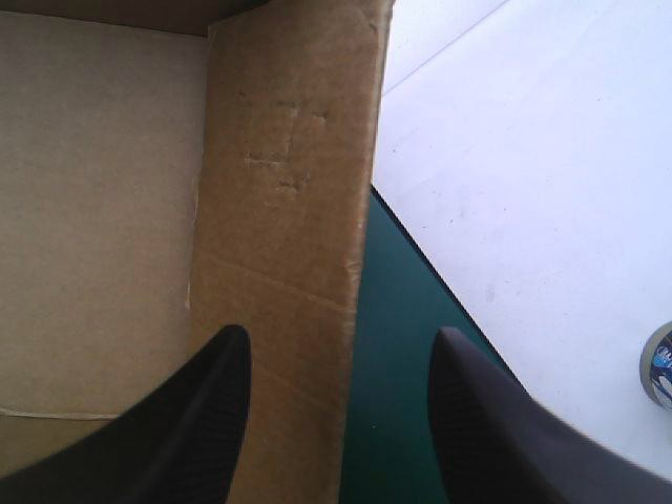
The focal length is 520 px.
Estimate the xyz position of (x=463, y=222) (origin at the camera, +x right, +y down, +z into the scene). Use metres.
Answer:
(0.067, -0.003, 0.269)

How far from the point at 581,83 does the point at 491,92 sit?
4.7 centimetres

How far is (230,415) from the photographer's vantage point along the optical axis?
10.1cm

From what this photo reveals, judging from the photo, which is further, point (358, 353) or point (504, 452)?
point (358, 353)

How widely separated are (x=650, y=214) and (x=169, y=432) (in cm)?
28.0

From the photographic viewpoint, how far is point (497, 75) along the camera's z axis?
26.8cm

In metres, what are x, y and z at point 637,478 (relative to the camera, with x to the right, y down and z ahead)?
(0.038, 0.032, 0.066)

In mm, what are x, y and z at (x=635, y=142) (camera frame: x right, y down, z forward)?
(157, -45, 274)

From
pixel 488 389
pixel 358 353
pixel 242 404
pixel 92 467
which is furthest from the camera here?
pixel 358 353

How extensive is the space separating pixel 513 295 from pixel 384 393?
0.085 metres

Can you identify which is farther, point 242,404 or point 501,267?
point 501,267

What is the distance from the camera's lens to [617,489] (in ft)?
0.205

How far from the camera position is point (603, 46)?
0.272 meters

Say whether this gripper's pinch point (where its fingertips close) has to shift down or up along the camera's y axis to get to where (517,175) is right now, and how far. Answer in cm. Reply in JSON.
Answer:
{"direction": "up", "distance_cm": 5.9}

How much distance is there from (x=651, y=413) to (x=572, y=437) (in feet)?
0.854

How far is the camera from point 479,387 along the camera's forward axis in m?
0.091

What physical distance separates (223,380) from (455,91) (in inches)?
8.37

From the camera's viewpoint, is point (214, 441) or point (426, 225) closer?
point (214, 441)

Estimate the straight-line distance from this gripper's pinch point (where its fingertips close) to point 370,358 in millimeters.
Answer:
142

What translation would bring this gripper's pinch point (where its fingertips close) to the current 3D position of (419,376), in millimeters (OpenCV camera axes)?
(41, 43, 140)

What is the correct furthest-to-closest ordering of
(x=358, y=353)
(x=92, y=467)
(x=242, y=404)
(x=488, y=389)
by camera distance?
(x=358, y=353) > (x=242, y=404) > (x=488, y=389) > (x=92, y=467)

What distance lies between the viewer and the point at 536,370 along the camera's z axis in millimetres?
278

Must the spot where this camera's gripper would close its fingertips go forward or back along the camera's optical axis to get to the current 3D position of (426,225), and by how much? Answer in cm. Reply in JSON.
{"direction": "forward", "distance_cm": 14.4}

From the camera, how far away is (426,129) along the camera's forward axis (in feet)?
0.870

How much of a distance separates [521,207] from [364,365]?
0.377 ft

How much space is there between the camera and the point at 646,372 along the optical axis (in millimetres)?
282

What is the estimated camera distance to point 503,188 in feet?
0.887
